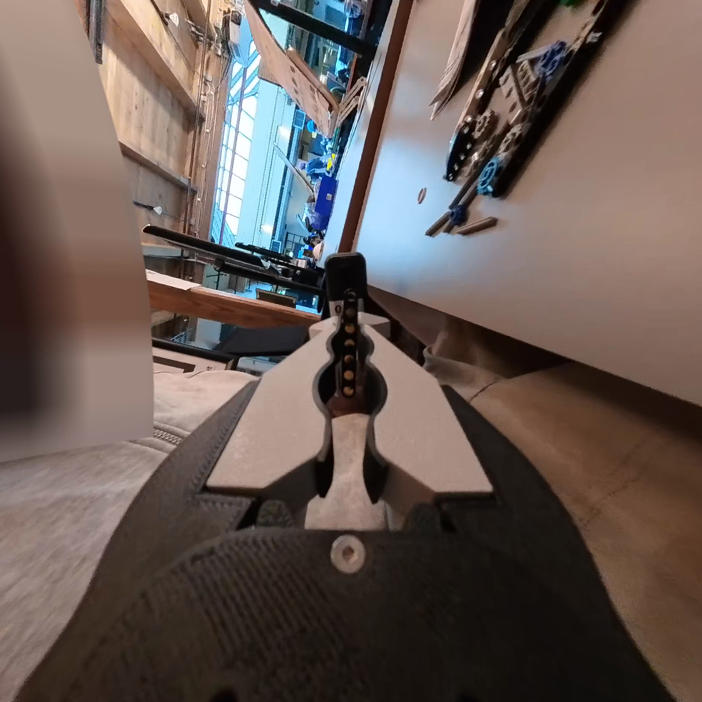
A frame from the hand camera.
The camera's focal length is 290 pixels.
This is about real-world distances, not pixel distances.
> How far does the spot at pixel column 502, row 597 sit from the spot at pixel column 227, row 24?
~725.3 centimetres
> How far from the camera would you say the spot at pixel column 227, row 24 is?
I'd say 467.3 centimetres.
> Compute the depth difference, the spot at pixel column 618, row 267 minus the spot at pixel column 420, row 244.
Close to -18.9 centimetres.
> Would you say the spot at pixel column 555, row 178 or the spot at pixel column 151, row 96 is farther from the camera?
The spot at pixel column 151, row 96, it's more distant.
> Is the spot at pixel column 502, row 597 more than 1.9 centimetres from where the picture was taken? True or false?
true
